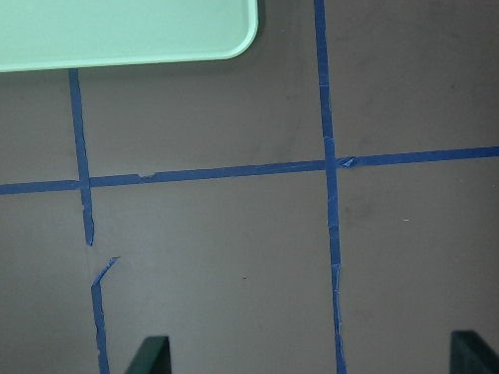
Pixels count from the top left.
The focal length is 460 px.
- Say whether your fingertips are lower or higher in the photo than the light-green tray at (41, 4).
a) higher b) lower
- b) lower
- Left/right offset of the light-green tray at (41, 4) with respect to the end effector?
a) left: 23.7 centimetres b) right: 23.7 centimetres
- a) left: 23.7 centimetres
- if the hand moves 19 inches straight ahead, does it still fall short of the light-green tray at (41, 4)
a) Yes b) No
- b) No
